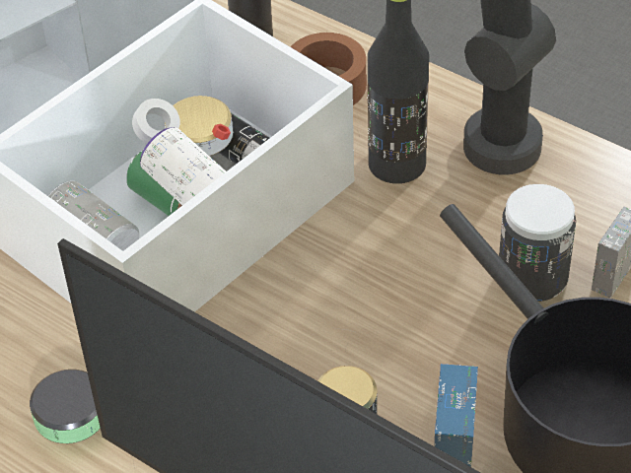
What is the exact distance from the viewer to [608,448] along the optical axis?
1.63 metres

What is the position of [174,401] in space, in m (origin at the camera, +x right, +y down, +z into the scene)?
(-0.137, 0.159, 1.527)

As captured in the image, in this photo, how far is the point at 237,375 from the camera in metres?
1.41

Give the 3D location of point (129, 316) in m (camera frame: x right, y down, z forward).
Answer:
(-0.172, 0.075, 1.467)

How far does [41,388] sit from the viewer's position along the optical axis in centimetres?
180.0

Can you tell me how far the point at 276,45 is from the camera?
6.480 feet

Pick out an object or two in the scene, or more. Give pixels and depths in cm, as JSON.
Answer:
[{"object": "jar", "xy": [538, 238], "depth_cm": 182.0}]

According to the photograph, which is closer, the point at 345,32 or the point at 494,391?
the point at 494,391

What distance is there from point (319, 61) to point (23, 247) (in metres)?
0.51

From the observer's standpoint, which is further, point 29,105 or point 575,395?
point 29,105

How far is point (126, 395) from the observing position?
1.58 metres

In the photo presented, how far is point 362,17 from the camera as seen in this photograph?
3569 millimetres

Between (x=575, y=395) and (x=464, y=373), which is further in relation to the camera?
(x=575, y=395)

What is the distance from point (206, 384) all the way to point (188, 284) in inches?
16.58

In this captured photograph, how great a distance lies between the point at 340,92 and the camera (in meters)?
1.92

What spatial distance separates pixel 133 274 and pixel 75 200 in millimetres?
199

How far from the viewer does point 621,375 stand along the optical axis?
1824 mm

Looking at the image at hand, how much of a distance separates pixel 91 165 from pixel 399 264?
1.374 feet
